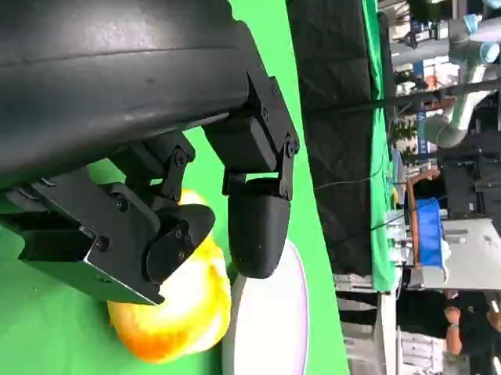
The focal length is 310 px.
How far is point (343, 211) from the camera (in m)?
1.053
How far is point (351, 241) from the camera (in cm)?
108.8
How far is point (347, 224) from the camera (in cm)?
106.9
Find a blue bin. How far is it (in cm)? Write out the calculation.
Pixel: (428, 207)
Edge pixels: (428, 199), (431, 266)
Span in the image = √((431 - 428)² + (266 - 199)²) = 67 px
Real span ≈ 24.7 cm
Distance = focal length · real span / span in the image = 310 · 24.7 / 67 = 114.3 cm
